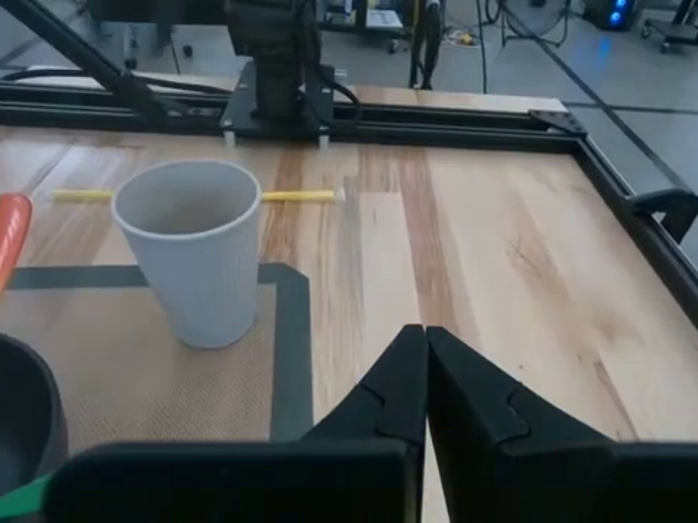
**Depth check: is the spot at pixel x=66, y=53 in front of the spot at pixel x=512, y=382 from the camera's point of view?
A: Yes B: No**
B

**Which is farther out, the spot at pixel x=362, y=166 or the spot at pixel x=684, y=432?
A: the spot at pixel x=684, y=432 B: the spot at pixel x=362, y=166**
B

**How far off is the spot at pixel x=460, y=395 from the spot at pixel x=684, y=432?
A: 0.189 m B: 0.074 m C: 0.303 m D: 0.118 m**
C

